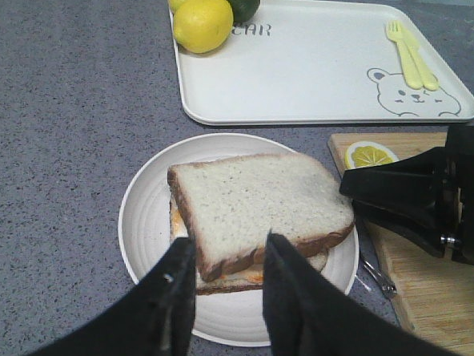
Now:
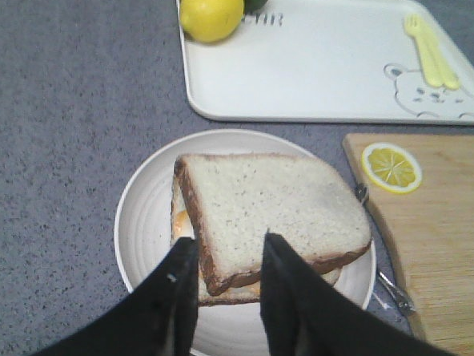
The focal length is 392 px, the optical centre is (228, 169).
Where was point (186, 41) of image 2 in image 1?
[179, 53]
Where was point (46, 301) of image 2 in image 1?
[57, 295]
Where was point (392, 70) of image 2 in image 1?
[375, 74]
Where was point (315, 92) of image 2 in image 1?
[302, 97]
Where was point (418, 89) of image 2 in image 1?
[399, 91]
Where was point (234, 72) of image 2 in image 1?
[226, 80]
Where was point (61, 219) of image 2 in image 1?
[69, 221]
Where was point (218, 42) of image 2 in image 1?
[209, 53]
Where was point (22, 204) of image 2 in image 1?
[33, 208]
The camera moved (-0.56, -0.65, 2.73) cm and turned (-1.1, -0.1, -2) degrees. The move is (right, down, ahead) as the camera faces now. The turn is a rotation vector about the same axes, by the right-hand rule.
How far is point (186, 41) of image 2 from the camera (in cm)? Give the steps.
Match in image 1: (179, 53)
Lens distortion: small
Corrected for the turn = (179, 53) rotated by (1.1, 0.1, 2) degrees = (184, 43)
Disparity in x = 184 − 186 = -2 px, too small to triangulate
Depth ≈ 46.4 cm
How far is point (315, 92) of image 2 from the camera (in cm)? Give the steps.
Match in image 1: (302, 97)
Lens distortion: small
Corrected for the turn = (302, 97) rotated by (1.1, 0.1, 2) degrees = (306, 92)
Disparity in x = 306 − 315 = -9 px, too small to triangulate
Depth ≈ 44.7 cm
